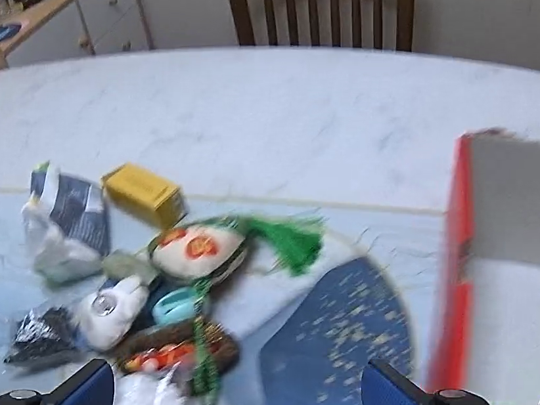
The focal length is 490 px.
[request] Is the box at (135,190)'s pixel x-coordinate less than half the image width?
[reply] yes
[request] If the centre marker had to be moved to sit on the box at (135,190), should the marker go right or left?
[reply] left
